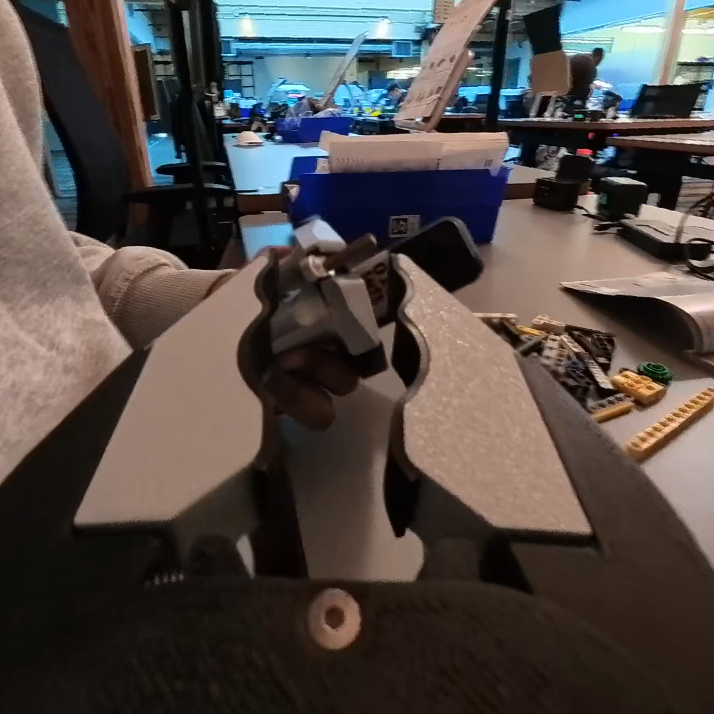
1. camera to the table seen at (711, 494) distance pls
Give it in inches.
10.0 inches
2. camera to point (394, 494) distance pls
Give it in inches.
3.2 inches
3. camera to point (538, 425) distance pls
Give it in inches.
3.2 inches
